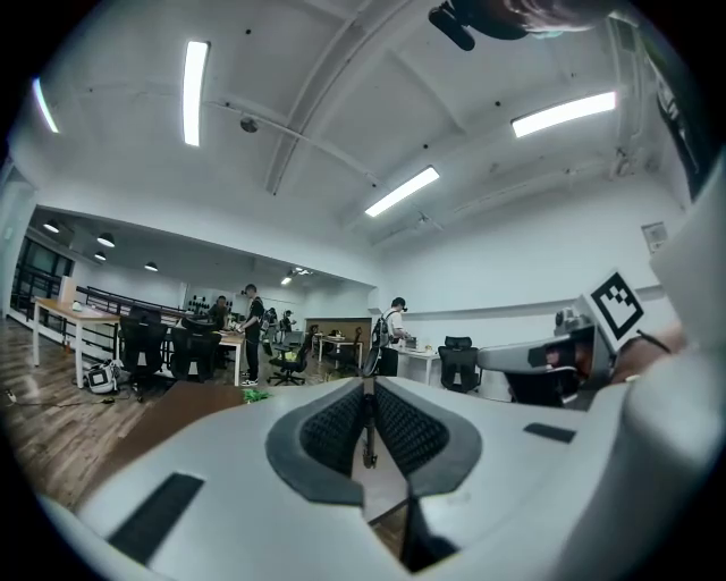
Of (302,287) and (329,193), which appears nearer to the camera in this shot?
(329,193)

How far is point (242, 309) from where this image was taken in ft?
15.319

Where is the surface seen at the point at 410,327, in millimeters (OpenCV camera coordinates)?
(953, 764, 3483)

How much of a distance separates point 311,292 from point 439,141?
17.186ft

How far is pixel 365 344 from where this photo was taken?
4.459m

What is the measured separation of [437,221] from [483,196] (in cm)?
97.3

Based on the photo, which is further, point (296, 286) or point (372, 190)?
point (296, 286)

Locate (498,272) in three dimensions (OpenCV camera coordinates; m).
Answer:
(2.112, -0.290, 2.286)

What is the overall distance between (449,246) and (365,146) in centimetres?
222.9

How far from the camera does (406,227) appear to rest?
3286mm

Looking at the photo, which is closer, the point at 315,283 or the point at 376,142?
the point at 376,142

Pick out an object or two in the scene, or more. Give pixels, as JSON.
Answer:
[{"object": "thin stick", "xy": [370, 430]}]

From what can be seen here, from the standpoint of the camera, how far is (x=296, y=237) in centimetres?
302.8

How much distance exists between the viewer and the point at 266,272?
4.945m

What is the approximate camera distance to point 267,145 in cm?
190.2

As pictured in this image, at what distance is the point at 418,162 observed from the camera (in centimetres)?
207.4

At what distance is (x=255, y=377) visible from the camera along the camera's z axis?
2.411m

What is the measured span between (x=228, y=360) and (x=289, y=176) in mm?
4006
